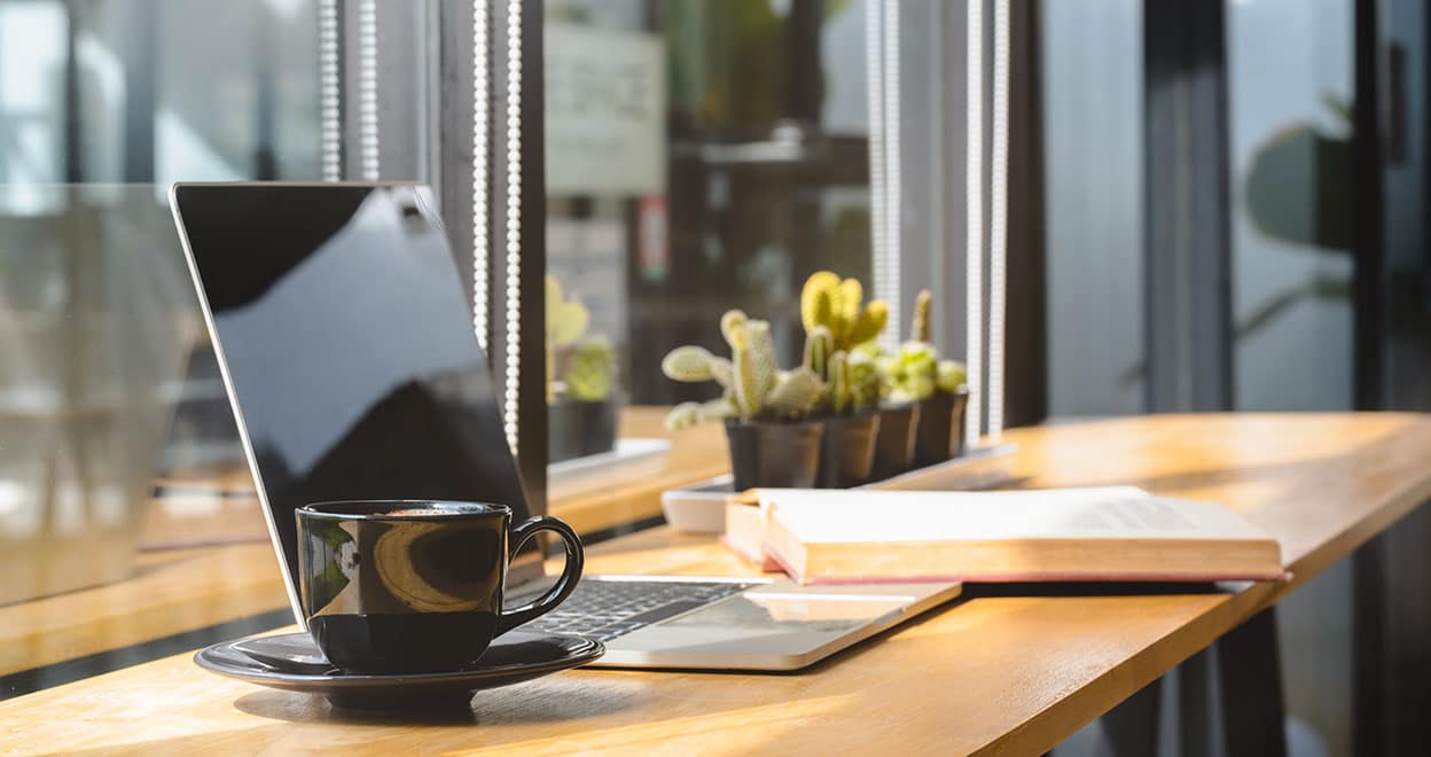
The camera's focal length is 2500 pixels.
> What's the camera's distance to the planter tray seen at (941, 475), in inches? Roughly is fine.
Approximately 61in.
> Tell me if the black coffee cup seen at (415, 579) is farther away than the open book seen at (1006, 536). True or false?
False.
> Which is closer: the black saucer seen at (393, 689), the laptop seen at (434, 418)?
The black saucer is nearer.
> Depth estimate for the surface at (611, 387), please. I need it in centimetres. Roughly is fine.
About 152cm.
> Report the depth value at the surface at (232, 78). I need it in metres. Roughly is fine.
I'd estimate 1.16m.
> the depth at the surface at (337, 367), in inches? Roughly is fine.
It's 43in away.
